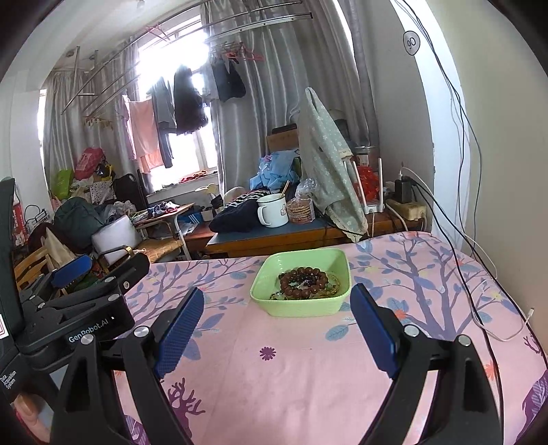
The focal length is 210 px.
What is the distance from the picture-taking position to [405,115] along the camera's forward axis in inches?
18.73

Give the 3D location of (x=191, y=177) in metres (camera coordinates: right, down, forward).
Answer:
(-0.871, -0.573, 1.990)

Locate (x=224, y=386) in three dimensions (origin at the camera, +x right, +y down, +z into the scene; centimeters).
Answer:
(-7.3, 21.9, 23.4)

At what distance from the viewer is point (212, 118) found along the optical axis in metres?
1.600

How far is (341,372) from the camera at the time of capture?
0.741 ft

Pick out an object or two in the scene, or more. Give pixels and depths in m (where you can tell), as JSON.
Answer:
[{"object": "pale green square dish", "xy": [337, 270], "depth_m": 0.428}, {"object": "pink floral tabletop", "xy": [308, 369], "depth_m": 0.244}, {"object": "white cable", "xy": [505, 340]}]

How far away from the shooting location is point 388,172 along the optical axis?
725 mm

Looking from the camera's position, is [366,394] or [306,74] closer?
[366,394]

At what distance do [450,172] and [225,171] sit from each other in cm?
164.0

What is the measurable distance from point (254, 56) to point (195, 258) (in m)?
1.920

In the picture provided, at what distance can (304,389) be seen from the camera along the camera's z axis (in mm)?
216

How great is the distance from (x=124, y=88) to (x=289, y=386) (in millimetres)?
2533

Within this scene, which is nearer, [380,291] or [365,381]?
[365,381]

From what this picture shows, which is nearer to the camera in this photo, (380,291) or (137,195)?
(380,291)

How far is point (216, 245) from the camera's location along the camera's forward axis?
0.638m

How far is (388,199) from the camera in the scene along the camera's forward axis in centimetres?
58.2

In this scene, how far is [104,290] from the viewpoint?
3.49 inches

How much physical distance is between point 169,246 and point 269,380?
5.258ft
